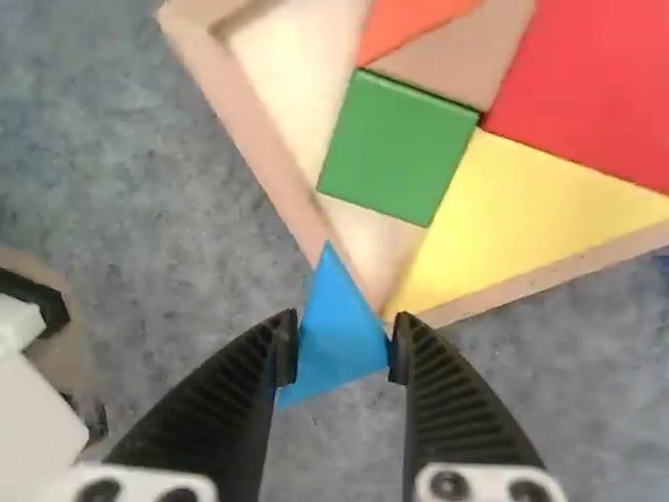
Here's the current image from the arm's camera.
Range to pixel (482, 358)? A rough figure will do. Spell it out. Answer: Seventeen centimetres.
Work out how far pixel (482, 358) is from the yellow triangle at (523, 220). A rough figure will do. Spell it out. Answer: Six centimetres.
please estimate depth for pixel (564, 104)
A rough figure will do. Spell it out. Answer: Twelve centimetres.
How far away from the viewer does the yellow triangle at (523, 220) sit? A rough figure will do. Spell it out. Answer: Fourteen centimetres.
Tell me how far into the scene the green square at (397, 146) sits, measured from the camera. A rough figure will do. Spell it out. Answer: Thirteen centimetres.
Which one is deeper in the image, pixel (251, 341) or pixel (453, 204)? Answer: Pixel (453, 204).
